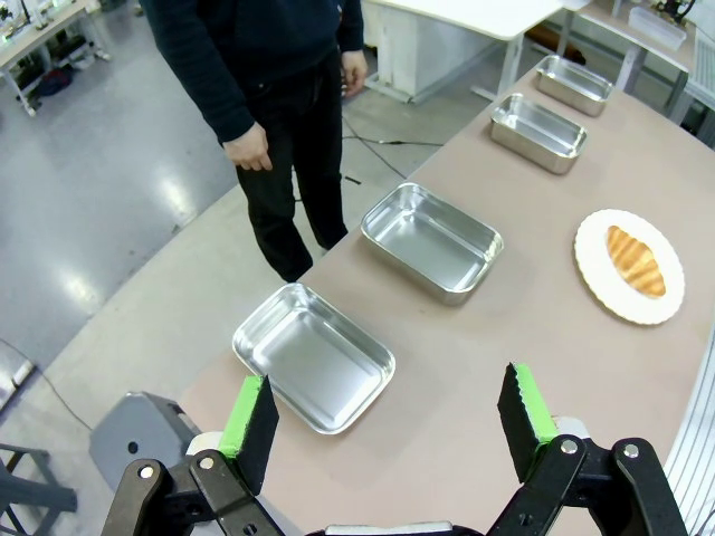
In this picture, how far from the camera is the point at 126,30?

3.38 m

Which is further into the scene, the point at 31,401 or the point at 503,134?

the point at 31,401

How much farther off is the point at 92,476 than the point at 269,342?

0.68 m

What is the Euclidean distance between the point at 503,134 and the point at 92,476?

1.78 m

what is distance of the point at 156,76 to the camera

2.65 m

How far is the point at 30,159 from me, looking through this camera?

2.30 m

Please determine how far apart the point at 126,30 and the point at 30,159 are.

2.11 m

